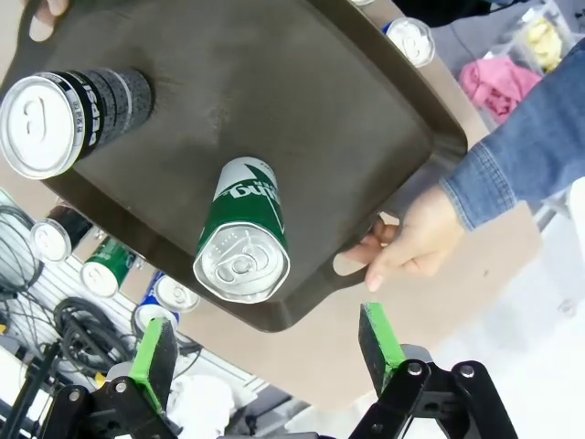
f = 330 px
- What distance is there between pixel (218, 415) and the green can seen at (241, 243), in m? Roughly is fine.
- approximately 0.72 m
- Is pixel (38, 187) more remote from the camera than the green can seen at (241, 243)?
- yes
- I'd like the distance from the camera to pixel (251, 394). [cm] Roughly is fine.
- approximately 83 cm
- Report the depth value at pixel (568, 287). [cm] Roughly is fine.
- approximately 120 cm
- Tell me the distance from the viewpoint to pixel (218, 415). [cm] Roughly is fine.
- approximately 71 cm
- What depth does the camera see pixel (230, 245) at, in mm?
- approximately 178 mm
